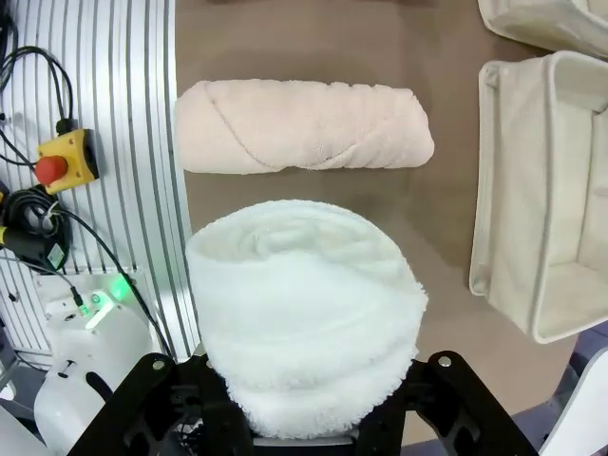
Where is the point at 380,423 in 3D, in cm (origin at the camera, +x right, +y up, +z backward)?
(2.2, -5.4, -8.7)

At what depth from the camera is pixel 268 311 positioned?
8.9 cm

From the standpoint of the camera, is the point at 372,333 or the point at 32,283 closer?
the point at 372,333

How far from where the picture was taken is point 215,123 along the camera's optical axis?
0.248m

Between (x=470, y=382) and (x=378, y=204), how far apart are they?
269 millimetres

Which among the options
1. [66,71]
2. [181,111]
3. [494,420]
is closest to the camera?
[494,420]

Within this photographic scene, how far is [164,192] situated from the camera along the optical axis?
0.473m

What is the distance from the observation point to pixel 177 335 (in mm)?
545

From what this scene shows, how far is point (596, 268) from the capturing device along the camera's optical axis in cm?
35.8

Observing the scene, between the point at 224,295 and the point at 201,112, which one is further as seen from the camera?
the point at 201,112

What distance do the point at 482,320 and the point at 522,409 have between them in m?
0.290

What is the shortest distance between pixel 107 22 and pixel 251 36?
28.5 centimetres

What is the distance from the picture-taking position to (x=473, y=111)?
0.326 m

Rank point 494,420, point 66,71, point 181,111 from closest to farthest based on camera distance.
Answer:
point 494,420
point 181,111
point 66,71

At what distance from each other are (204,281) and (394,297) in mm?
55

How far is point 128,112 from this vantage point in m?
0.431

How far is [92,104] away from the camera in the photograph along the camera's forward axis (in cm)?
41.9

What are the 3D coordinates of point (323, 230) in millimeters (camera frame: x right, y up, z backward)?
(6, 1, -112)

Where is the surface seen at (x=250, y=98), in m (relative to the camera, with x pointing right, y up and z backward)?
(-0.043, 0.106, -0.253)

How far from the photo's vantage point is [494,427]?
0.247 feet

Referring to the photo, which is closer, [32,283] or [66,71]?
[66,71]

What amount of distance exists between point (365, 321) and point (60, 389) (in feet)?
1.443

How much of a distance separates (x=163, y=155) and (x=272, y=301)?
43.5cm
